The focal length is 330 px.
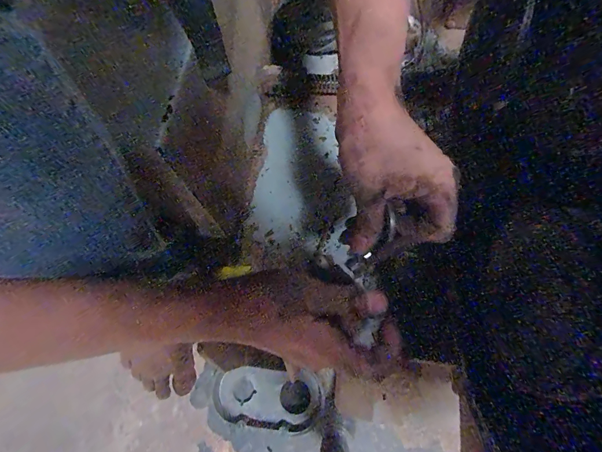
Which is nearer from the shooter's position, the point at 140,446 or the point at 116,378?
the point at 140,446

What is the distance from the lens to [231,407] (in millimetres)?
1359

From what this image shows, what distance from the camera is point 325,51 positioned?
19.22 inches

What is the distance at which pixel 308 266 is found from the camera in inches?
17.05

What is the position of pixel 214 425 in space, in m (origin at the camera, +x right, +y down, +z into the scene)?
(-0.349, 0.804, 1.323)

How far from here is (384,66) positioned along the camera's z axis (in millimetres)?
210

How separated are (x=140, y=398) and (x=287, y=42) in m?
1.456

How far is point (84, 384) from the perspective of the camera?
148.8cm

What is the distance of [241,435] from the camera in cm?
132.3

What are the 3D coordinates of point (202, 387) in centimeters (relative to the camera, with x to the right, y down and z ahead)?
(-42.1, 68.8, 139.9)

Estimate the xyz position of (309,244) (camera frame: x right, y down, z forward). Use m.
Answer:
(0.011, 0.025, 0.440)

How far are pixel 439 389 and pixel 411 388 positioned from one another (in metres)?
0.055

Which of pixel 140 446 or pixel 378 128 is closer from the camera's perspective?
pixel 378 128

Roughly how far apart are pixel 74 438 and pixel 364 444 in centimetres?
118.3

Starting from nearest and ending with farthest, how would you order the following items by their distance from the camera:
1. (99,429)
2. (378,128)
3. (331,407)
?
(378,128) → (331,407) → (99,429)

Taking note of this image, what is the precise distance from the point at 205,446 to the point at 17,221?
4.682 ft

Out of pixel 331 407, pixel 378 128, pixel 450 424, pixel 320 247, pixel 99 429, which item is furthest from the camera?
pixel 99 429

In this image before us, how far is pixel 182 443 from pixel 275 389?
41.7 cm

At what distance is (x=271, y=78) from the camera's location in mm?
479

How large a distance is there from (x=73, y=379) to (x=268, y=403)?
90.2cm

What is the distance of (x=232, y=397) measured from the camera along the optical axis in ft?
4.515

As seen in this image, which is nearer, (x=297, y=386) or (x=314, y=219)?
(x=314, y=219)

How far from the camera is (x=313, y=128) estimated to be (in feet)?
1.629
